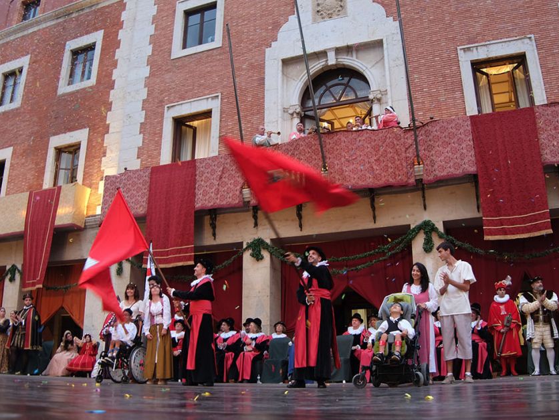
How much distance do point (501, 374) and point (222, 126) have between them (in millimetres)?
8720

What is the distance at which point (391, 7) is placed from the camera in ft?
44.2

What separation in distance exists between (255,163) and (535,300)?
6.19m

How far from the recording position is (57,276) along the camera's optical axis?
15900 millimetres

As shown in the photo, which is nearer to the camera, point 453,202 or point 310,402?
point 310,402

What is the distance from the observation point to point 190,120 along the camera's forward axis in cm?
1519

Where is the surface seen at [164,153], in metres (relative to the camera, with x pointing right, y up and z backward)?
(-3.09, 1.51, -14.59)

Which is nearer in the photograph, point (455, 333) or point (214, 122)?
point (455, 333)

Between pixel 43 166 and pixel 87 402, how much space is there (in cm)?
1548

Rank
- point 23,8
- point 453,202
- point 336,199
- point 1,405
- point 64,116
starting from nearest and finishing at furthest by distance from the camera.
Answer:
1. point 1,405
2. point 336,199
3. point 453,202
4. point 64,116
5. point 23,8

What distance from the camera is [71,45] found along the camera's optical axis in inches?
710

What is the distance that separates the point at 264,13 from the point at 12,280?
10.4 metres

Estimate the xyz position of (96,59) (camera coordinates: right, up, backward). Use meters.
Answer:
(-5.83, 4.80, -17.29)

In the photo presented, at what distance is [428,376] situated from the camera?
7.09 meters

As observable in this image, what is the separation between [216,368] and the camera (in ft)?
36.5

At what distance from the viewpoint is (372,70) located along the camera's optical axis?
13.2m

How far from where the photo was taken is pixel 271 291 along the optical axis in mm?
12361

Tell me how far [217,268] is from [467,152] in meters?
6.35

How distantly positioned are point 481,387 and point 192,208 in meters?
8.72

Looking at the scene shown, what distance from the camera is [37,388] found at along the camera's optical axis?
15.8ft

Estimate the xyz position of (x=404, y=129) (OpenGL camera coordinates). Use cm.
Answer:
(261, 168, -1133)

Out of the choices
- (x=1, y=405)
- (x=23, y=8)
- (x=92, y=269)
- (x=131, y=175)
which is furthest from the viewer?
(x=23, y=8)

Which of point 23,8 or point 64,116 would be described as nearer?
point 64,116
